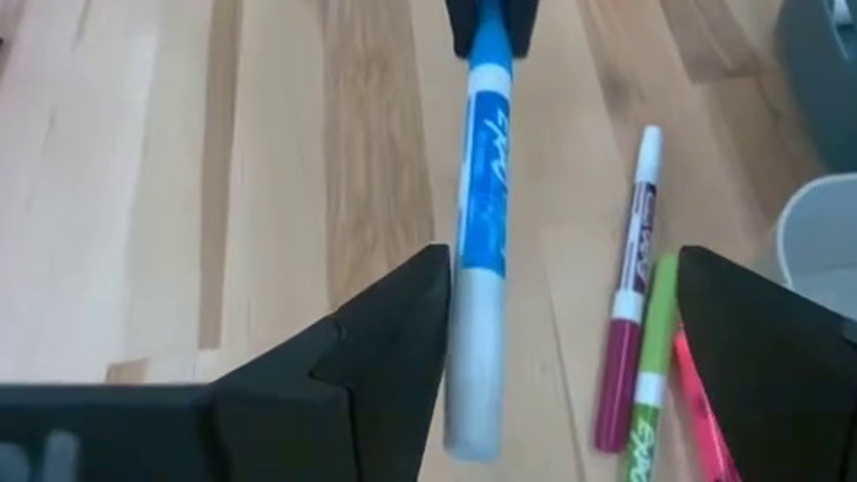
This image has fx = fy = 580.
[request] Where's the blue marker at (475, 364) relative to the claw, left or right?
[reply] Left.
